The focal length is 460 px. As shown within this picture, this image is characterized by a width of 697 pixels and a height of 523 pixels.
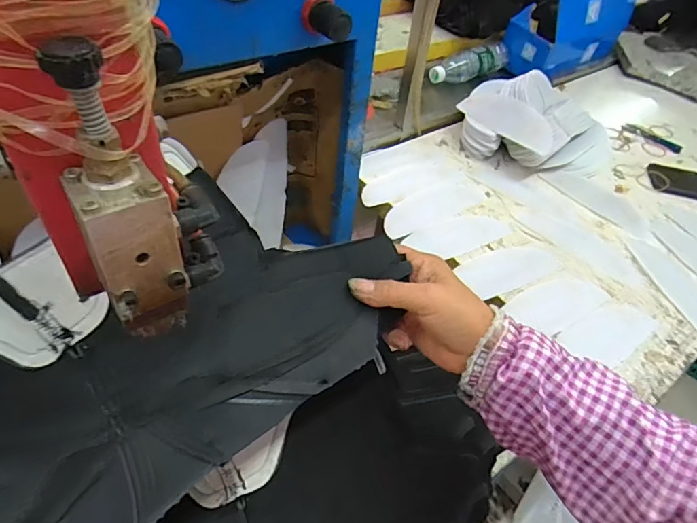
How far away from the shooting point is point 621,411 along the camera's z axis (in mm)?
324

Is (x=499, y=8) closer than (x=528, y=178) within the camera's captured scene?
No

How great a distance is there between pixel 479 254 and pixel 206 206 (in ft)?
1.62

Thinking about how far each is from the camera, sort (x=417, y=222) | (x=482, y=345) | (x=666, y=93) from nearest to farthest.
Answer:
(x=482, y=345) → (x=417, y=222) → (x=666, y=93)

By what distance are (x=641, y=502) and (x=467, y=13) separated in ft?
3.40

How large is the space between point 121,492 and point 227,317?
0.402 feet

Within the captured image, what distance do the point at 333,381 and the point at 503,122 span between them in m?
0.62

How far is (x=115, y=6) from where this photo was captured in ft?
0.56

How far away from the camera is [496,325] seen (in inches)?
13.30

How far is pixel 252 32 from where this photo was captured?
0.42 meters

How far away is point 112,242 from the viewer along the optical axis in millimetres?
195

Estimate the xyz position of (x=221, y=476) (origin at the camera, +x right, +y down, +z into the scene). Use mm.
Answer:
(-97, 165, 353)

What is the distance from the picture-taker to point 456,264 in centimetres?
64.1

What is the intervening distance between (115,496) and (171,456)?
35 millimetres

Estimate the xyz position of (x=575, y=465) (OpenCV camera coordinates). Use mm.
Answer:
(164, 148, 334)

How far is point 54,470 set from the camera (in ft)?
0.88

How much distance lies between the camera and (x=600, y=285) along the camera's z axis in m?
0.64

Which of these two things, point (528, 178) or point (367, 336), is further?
point (528, 178)

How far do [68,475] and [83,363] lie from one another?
6.4cm

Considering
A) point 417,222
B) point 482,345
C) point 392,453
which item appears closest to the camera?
point 482,345

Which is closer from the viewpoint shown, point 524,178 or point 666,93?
point 524,178

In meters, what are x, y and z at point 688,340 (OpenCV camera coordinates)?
(0.429, 0.100, 0.581)

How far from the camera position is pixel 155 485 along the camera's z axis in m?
0.27
